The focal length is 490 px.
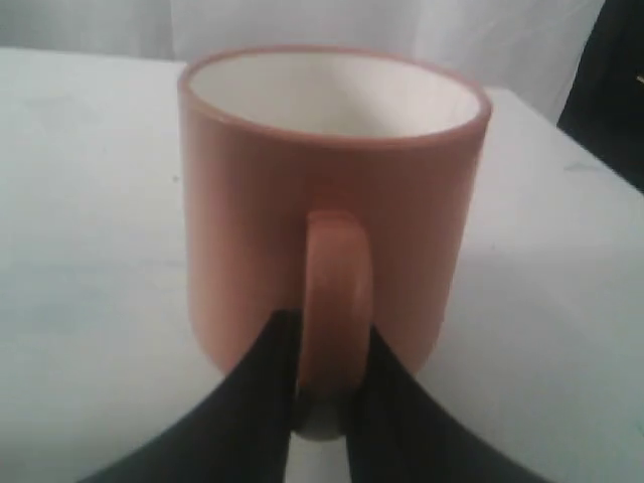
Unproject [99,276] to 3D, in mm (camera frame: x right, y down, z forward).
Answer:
(-83, 21, 187)

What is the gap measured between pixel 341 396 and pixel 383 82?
0.110 m

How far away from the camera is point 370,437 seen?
78mm

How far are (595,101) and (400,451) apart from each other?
265.2cm

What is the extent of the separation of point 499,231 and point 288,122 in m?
0.141

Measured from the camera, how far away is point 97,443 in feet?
0.439

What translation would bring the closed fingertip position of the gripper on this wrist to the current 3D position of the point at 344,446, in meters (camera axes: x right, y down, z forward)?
(0.007, 0.032, 0.022)

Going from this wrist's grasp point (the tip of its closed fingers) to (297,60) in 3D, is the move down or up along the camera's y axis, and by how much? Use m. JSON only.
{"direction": "up", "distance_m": 0.083}

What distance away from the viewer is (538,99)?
1.878 ft

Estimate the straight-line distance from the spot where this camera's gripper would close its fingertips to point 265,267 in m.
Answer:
0.025

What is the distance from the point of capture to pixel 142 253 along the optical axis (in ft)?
0.662

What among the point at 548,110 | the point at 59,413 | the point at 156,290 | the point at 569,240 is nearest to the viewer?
the point at 59,413

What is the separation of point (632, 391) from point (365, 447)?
5.44 inches

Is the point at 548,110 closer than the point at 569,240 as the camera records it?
No

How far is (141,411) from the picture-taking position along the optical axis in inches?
5.63

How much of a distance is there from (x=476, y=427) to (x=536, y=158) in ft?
0.772

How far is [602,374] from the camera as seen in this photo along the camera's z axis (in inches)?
7.06

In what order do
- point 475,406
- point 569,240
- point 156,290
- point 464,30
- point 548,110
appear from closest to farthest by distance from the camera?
1. point 475,406
2. point 156,290
3. point 569,240
4. point 464,30
5. point 548,110

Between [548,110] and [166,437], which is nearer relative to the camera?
[166,437]

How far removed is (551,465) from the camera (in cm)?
14.6

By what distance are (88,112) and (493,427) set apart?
28.1 centimetres

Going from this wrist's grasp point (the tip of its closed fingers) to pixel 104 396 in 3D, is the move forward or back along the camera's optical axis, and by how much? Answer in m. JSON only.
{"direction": "forward", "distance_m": 0.025}

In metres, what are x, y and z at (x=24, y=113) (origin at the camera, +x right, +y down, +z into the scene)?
(-0.174, -0.064, 0.295)

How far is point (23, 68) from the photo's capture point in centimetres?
35.2

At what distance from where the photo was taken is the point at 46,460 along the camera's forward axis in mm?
128

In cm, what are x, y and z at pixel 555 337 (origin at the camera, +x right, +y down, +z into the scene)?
(9.1, 4.5, 19.2)
